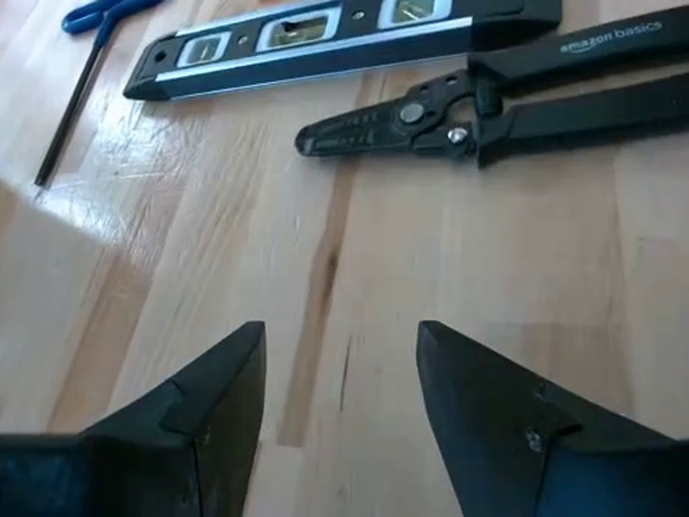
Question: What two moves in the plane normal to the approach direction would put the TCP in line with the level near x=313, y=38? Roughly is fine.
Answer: left: 0 in, up: 3 in

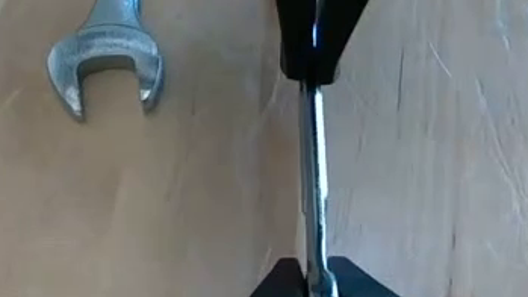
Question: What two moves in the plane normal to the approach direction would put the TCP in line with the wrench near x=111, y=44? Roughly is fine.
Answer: left: 2 in, up: 2 in

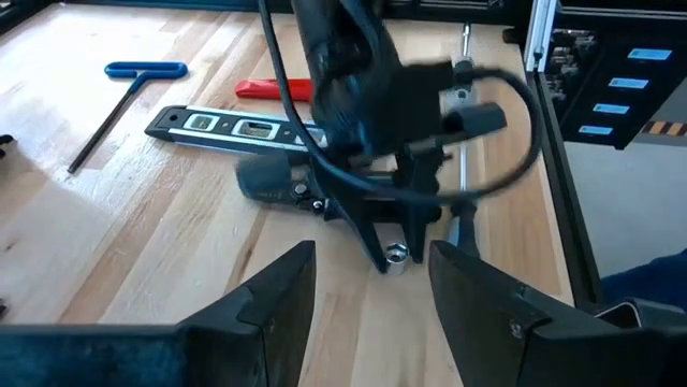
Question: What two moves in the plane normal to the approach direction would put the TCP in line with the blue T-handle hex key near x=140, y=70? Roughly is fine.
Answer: left: 10 in, up: 2 in

